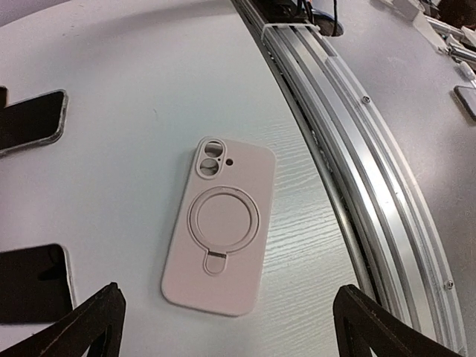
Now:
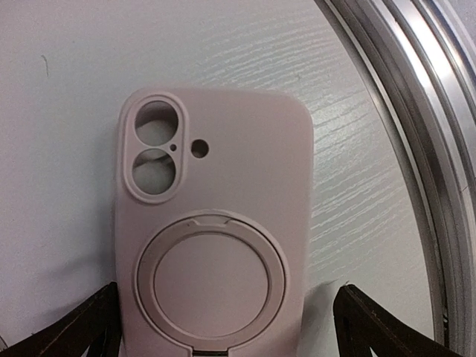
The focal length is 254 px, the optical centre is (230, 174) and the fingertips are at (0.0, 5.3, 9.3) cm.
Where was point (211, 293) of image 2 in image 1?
[224, 220]
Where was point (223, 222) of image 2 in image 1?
[235, 191]
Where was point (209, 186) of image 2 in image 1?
[231, 176]
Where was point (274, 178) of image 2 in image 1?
[257, 177]
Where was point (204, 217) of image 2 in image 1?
[227, 188]
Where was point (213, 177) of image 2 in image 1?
[233, 173]
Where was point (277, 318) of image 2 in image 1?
[252, 241]
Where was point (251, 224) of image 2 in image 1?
[246, 194]
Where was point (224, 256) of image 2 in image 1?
[233, 204]
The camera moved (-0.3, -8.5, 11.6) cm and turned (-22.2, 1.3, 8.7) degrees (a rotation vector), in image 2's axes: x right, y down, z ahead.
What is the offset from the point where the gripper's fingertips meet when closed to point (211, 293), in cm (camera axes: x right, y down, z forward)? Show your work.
In image 1: (224, 220)
Lens distortion: large, but it has little effect on this depth
Corrected for the turn = (224, 220) rotated by (22.2, -1.3, -8.7) degrees = (218, 122)
Disparity in y = 122 − 293 = -171 px
Pixels from centre = 122 − 174 = -52 px
Depth = (focal length × move down − pixels from centre × move ahead) / disparity = (254 × (-8.5) − (-52) × 11.6) / (-171) = (-2159 − (-603.2)) / (-171) = -1555.8 / (-171) = 9.1 cm
Right of the camera ≈ -0.8 cm
Down from the camera ≈ 4.7 cm
From the fingertips = (right, down, depth) − fingertips = (-0.8, 4.7, 9.1) − (0.0, 5.3, 9.3) = (-0.8, -0.6, -0.2) cm
Between the fingers? yes
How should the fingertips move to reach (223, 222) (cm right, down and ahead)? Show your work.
In image 1: (235, 191)
Lens distortion: small
Corrected for the turn = (235, 191) rotated by (22.2, -1.3, -8.7) degrees = (224, 89)
Disparity in y = 89 − 222 = -133 px
Pixels from centre = 89 − 174 = -85 px
Depth = (focal length × move down − pixels from centre × move ahead) / disparity = (254 × (-8.5) − (-85) × 11.6) / (-133) = (-2159 − (-986)) / (-133) = -1173 / (-133) = 8.8 cm
Right of the camera = (x − centre x) × depth / focal length = (223 − 230) × 8.8 / 254 = -0.2 cm
Down from the camera = (y − centre y) × depth / focal length = (222 − 174) × 8.8 / 254 = 1.7 cm
From the fingertips = (right, down, depth) − fingertips = (-0.2, 1.7, 8.8) − (0.0, 5.3, 9.3) = (-0.2, -3.6, -0.5) cm
Between the fingers? no
